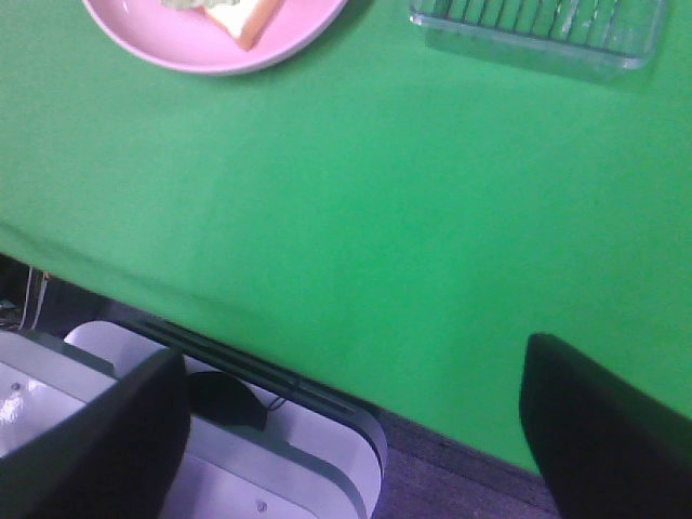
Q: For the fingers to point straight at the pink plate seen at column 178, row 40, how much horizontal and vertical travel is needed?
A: left by 10.8 cm, up by 6.7 cm
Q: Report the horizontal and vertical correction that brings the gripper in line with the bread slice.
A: left by 6.0 cm, up by 8.1 cm
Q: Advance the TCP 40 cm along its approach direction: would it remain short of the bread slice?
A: no
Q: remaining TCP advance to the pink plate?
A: approximately 29.5 cm
